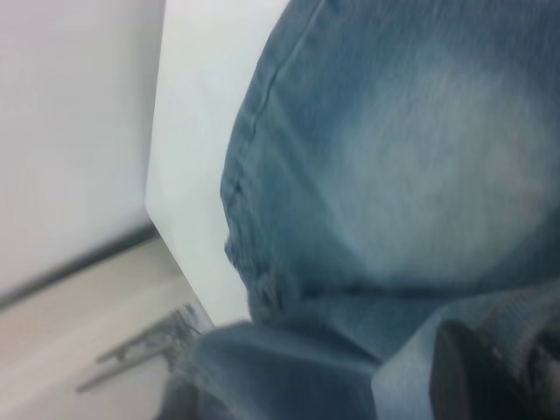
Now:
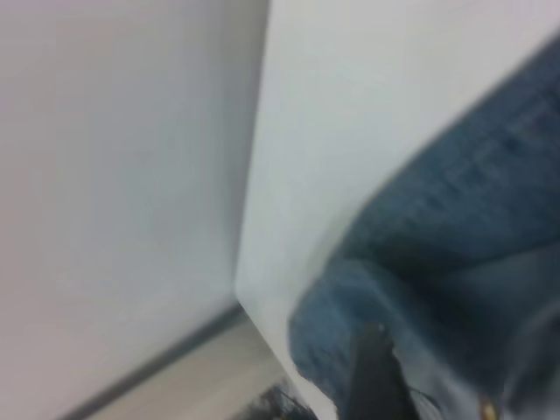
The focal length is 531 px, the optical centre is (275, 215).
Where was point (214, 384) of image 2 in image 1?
[120, 299]
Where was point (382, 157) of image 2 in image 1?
out of view
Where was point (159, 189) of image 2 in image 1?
[64, 49]
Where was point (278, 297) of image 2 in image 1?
[187, 196]
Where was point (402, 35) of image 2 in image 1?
out of view
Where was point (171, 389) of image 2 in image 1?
[74, 301]
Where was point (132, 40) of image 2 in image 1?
out of view
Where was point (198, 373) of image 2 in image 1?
[103, 287]
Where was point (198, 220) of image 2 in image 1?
[107, 100]
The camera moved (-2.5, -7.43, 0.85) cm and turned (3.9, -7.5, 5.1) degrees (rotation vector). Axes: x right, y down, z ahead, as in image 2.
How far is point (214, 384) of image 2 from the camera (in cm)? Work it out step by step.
Match in image 1: (120, 299)
Lens distortion: small
Without the rotation = (120, 299) rotated by (-3.9, 7.5, -5.1) degrees = (201, 344)
Shift in y = 344 - 384 = -40 px
Pixels from centre = 344 - 215 = 129 px
Depth = (focal length * move down - pixels from centre * move ahead) / shift = (531 * (-7.43) - 129 * 0.85) / (-40) = (-3945.33 - 109.65) / (-40) = -4054.98 / (-40) = 101.4 cm
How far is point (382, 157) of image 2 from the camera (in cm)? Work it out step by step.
Match in image 1: out of view, so can't triangulate
Estimated depth ~ 27.5 cm
